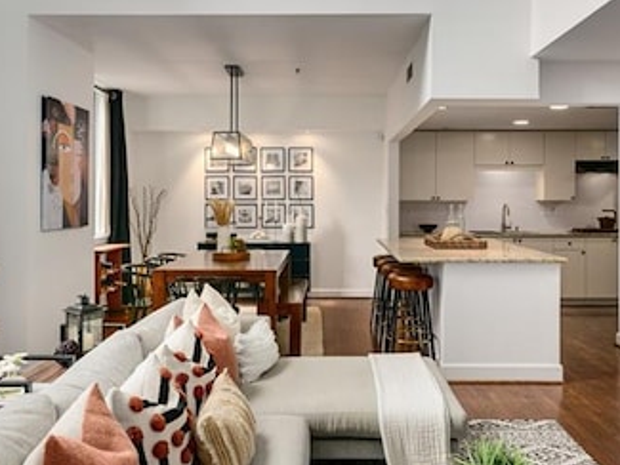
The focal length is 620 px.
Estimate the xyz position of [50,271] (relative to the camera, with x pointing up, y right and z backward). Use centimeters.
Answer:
(-28, -192, -464)

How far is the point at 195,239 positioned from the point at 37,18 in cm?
465

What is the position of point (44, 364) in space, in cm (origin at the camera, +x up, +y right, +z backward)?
(-63, -127, -302)

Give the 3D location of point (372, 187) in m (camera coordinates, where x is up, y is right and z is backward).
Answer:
(0.64, 0.88, -8.53)

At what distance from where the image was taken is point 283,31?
4703 millimetres

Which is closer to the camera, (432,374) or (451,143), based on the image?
(432,374)

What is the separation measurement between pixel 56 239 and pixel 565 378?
3.96m

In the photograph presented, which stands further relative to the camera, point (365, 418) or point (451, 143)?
point (451, 143)

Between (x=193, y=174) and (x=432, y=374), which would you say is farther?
(x=193, y=174)

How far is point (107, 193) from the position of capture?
7.85m

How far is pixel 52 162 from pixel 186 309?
2.23 metres

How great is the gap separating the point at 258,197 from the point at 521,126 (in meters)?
3.66

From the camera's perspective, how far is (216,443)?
1915 millimetres

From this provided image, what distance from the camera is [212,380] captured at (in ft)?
7.57

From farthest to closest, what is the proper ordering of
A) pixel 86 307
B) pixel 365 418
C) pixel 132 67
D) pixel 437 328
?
pixel 132 67 → pixel 437 328 → pixel 86 307 → pixel 365 418

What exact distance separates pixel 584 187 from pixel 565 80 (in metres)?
4.27

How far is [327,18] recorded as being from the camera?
4301 mm

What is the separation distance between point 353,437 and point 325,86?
5343 millimetres

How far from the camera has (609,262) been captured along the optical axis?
7665mm

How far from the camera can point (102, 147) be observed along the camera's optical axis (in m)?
7.79

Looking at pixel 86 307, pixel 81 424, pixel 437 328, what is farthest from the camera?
pixel 437 328

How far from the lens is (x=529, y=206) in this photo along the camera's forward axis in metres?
8.46

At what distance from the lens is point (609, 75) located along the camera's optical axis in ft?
14.7
